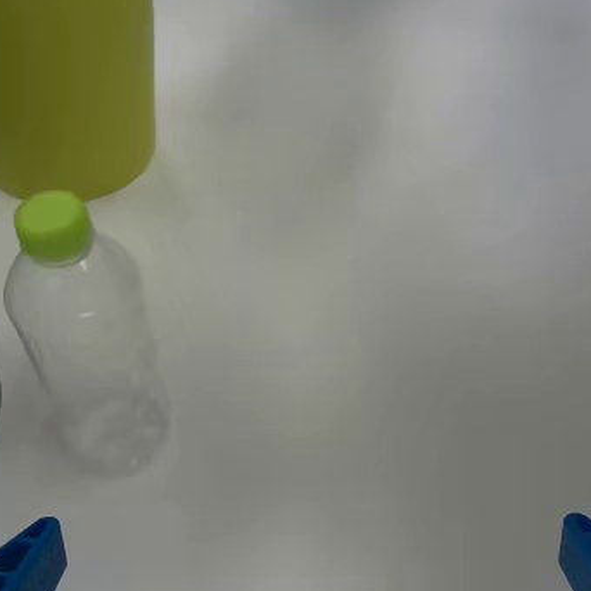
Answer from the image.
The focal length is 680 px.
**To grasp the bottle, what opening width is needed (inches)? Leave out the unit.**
2.4

